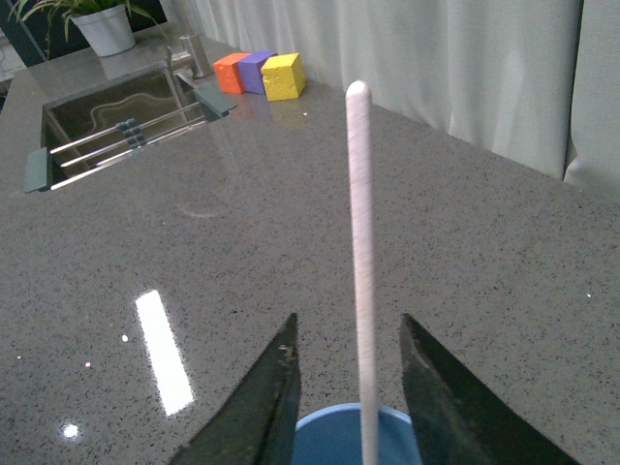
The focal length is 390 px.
Relative to the camera, pixel (x=88, y=106) sits at a depth of 110.3 cm.
Relative to pixel (x=421, y=383), pixel (x=15, y=293) is further back by 35.7 cm.
The camera's distance to pixel (x=247, y=258) comes out to 40.3 cm.
Between pixel (x=254, y=163) and pixel (x=150, y=228), the greater distance from the camera belongs to pixel (x=254, y=163).
The camera depth at pixel (x=580, y=27) is 31.5 cm.
